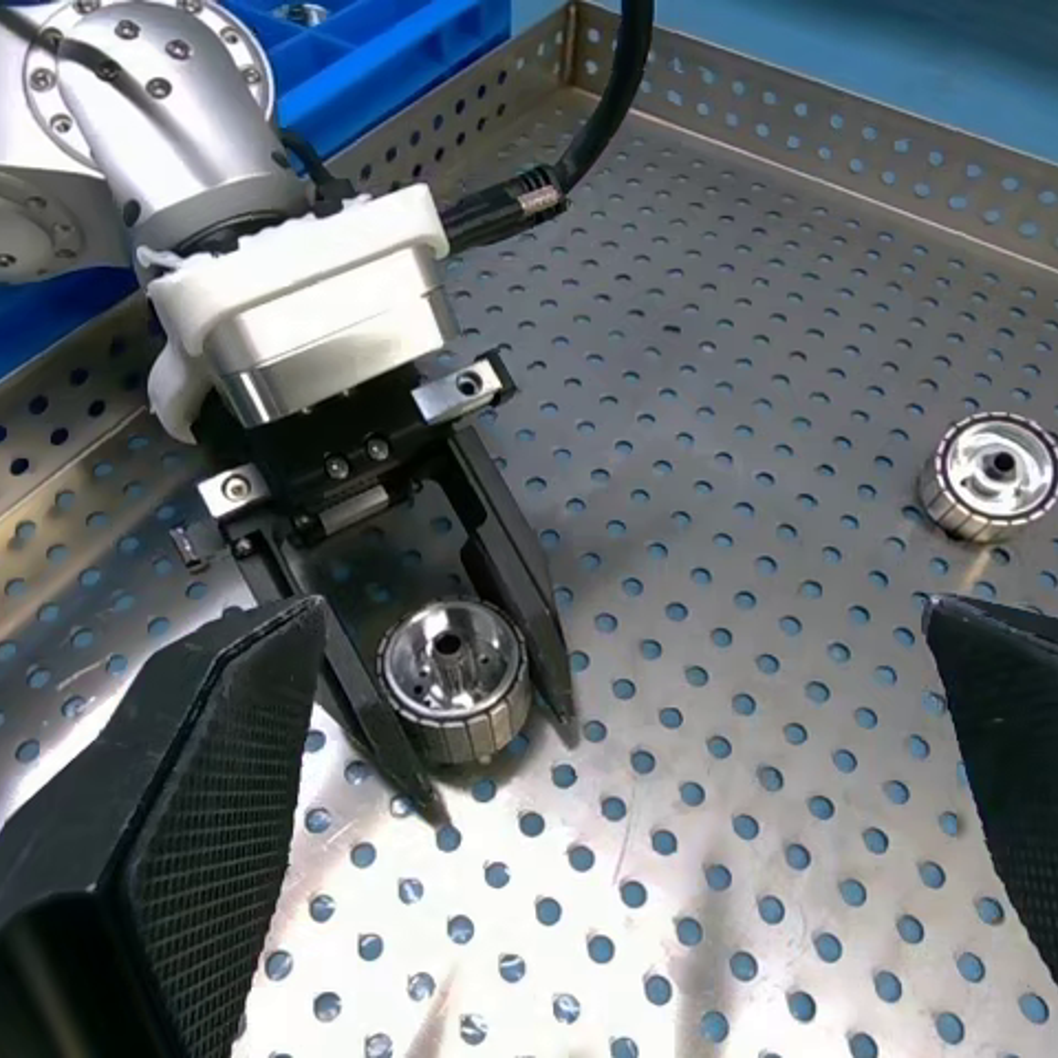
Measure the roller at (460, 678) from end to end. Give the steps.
Physical size ≈ 4.0 cm
Opposite edges: (423, 610), (500, 751)
Size in pixels = √((500 - 423)² + (751 - 610)²) = 161 px
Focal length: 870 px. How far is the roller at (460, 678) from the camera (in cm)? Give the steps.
Distance from the camera = focal length · physical size / size in pixels = 870 · 4.0 / 161 = 21.6 cm
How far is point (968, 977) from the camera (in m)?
0.204
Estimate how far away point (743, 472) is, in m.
0.284
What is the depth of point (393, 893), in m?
0.209
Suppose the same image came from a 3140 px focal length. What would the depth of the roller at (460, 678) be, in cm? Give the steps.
Distance from the camera = focal length · physical size / size in pixels = 3140 · 4.0 / 161 = 78.0 cm
